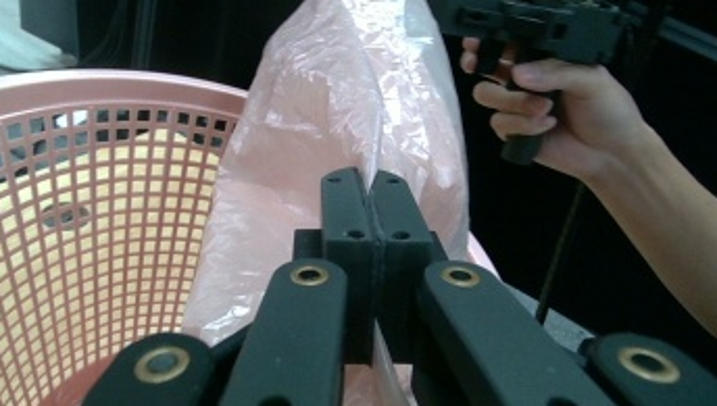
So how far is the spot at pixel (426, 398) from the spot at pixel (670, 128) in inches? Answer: roughly 45.9in
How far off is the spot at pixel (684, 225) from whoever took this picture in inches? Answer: roughly 13.5in
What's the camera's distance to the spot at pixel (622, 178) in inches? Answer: roughly 13.3in
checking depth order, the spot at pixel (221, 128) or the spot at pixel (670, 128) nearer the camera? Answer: the spot at pixel (221, 128)
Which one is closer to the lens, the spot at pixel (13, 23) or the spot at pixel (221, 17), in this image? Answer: the spot at pixel (221, 17)
